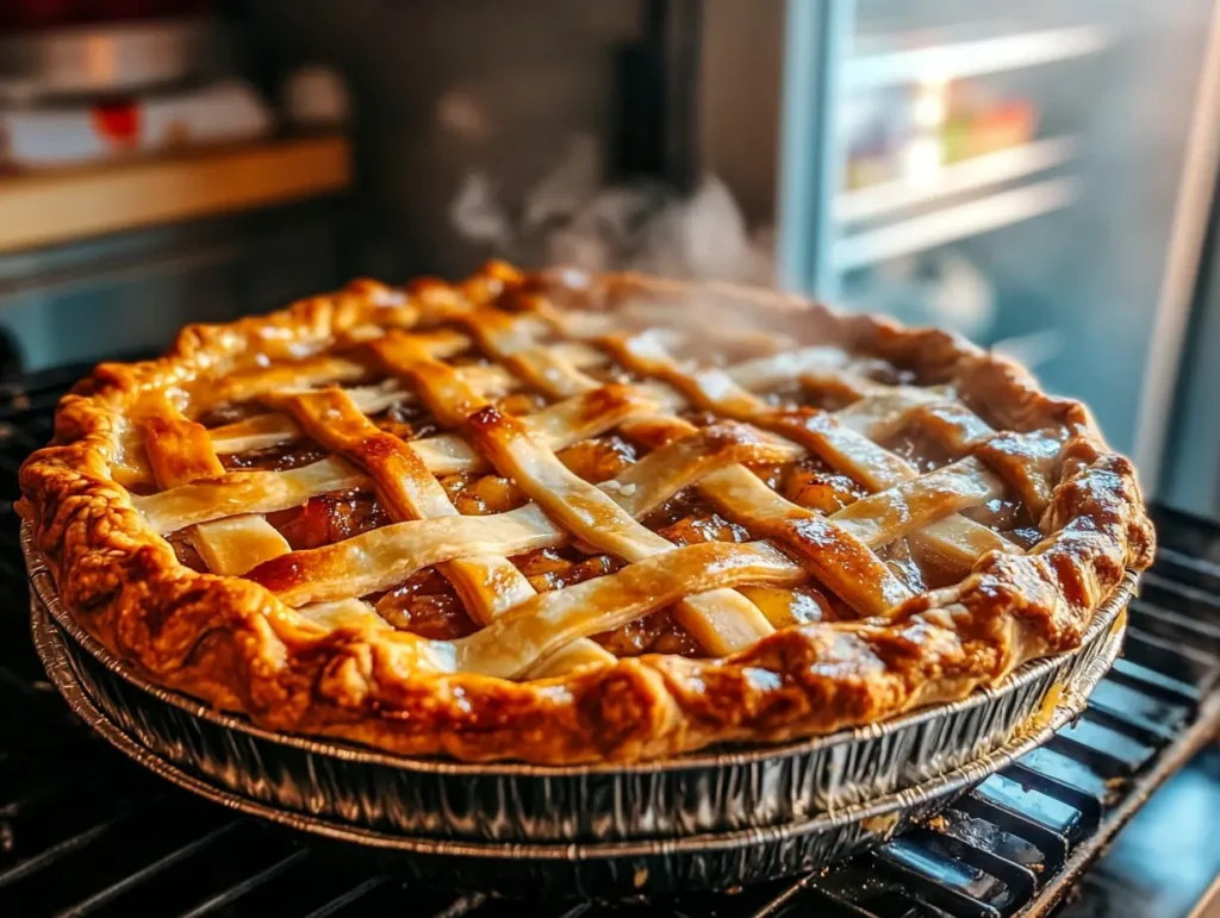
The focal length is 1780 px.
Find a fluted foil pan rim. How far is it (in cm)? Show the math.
Position in the image: (524, 768)
Endpoints: (63, 631), (1106, 631)
Size in pixels = 1106 - 63 = 1043 px
True size: about 21.9 cm
Distance = focal length * true size / size in pixels = 1780 * 21.9 / 1043 = 37.4 cm
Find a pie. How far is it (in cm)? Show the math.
Position in the image: (574, 518)
Endpoints: (29, 510), (1147, 518)
Size in pixels = sqrt((1147 - 29)^2 + (518 - 510)^2) = 1118 px
True size: about 27.3 cm
Distance = focal length * true size / size in pixels = 1780 * 27.3 / 1118 = 43.5 cm
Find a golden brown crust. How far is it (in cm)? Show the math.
Position in the image: (583, 700)
Endpoints: (37, 538), (1147, 563)
Size in pixels = sqrt((1147 - 37)^2 + (563 - 538)^2) = 1110 px
True size: about 23.9 cm
Distance = focal length * true size / size in pixels = 1780 * 23.9 / 1110 = 38.3 cm
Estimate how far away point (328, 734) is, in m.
0.37
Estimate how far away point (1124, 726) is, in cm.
45.7
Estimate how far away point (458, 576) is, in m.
0.41
